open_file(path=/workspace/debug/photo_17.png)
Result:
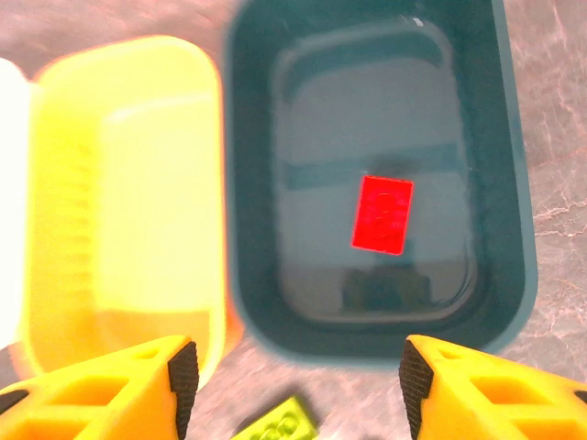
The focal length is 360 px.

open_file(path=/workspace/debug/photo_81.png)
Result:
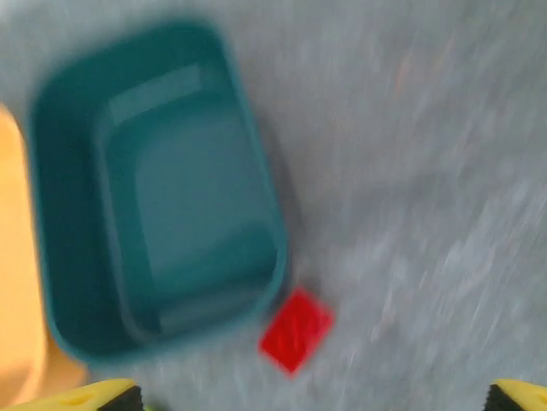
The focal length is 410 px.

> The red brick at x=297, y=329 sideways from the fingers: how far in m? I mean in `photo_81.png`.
left 0.010 m
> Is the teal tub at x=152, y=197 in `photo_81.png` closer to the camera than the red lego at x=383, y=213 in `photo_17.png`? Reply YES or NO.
NO
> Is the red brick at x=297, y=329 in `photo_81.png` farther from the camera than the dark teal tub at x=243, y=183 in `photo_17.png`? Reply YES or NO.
YES
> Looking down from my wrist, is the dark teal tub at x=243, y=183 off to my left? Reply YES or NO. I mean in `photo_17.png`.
YES
